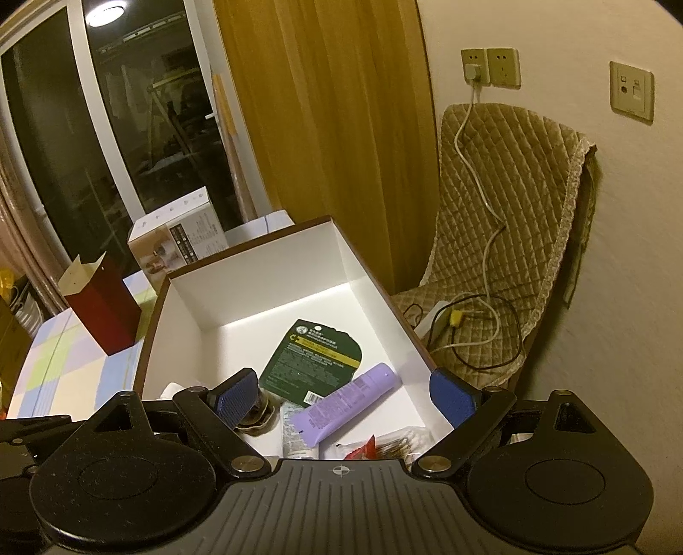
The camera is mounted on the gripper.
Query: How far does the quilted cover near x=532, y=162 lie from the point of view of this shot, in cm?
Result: 48.6 cm
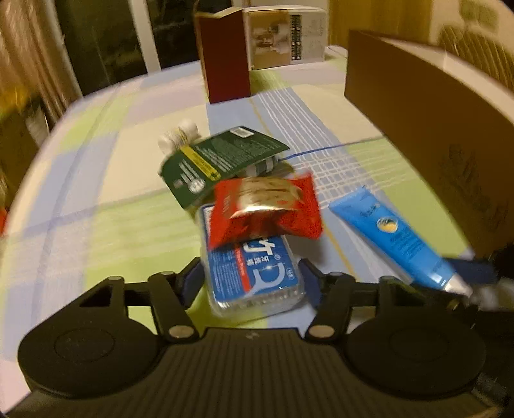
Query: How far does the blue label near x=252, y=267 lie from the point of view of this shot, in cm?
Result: 13.1 cm
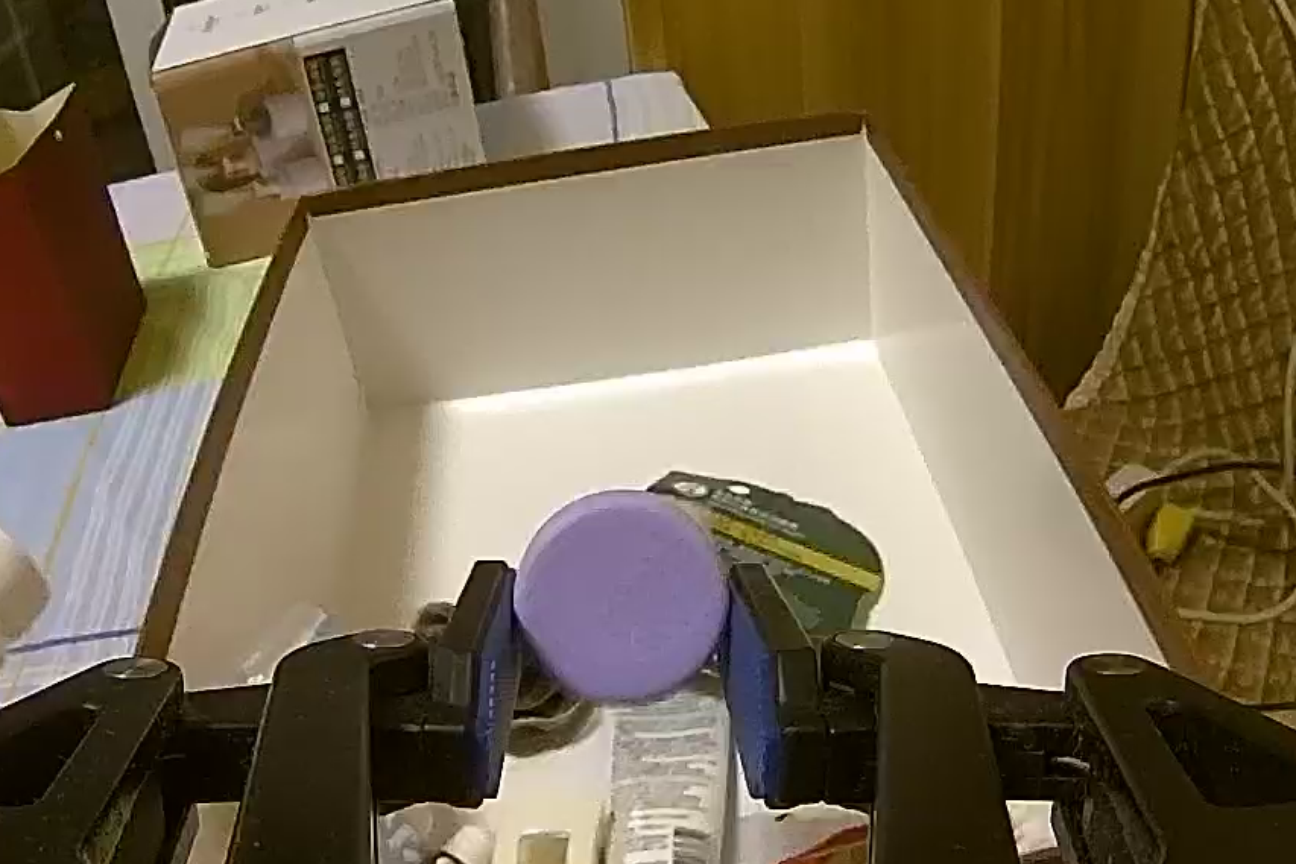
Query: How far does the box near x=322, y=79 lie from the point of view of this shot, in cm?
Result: 62.2 cm
